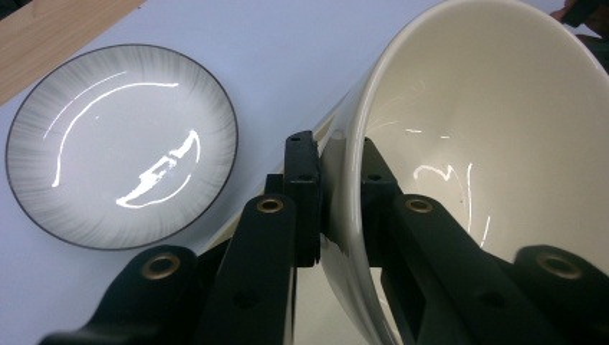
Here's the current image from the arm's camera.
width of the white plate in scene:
0.18m
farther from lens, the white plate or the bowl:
the white plate
